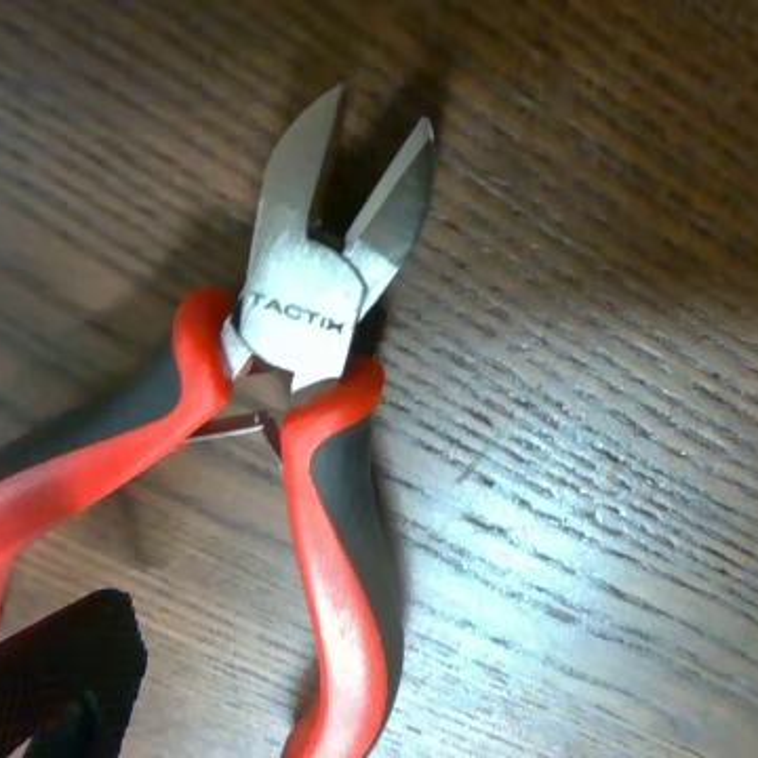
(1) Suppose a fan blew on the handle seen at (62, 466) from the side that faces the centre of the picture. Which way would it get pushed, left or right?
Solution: Left.
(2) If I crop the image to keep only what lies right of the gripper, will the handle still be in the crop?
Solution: No.
